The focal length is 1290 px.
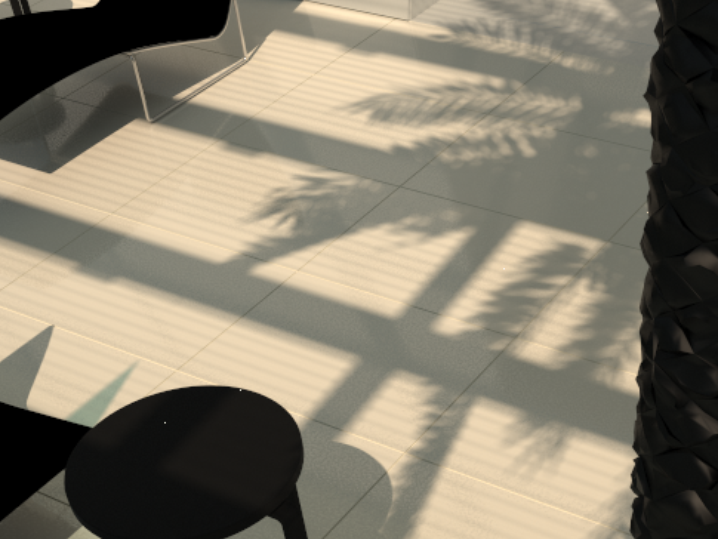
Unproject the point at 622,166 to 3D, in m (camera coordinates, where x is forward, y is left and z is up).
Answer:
(6.44, -1.28, 0.50)

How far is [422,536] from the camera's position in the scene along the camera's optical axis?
14.5 ft

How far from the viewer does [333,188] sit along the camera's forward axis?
6570 millimetres

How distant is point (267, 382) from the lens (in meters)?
5.30

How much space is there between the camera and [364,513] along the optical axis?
15.0 feet

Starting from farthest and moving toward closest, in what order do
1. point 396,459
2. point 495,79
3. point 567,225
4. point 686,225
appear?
point 495,79 → point 567,225 → point 396,459 → point 686,225

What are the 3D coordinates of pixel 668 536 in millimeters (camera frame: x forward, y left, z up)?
(2067, -509, -430)

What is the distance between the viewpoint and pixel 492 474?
466 cm

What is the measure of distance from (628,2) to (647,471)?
20.9ft

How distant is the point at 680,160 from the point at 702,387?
0.34m

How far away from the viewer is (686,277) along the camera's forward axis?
1816 millimetres

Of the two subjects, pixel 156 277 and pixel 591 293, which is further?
pixel 156 277

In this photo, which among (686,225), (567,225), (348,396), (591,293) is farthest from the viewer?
(567,225)

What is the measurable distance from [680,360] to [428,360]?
11.2ft

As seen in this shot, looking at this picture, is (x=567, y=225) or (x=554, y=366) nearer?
(x=554, y=366)

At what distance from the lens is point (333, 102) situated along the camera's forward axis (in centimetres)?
735

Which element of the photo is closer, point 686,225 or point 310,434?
point 686,225

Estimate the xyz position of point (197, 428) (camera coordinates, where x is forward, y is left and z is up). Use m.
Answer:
(3.85, 0.48, -0.46)

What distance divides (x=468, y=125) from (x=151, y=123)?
171 centimetres

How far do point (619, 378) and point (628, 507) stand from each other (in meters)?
0.75

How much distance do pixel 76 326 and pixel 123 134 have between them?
1.77 metres

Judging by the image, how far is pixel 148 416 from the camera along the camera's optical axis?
3924 mm

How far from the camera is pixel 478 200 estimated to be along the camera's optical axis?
6.32 metres
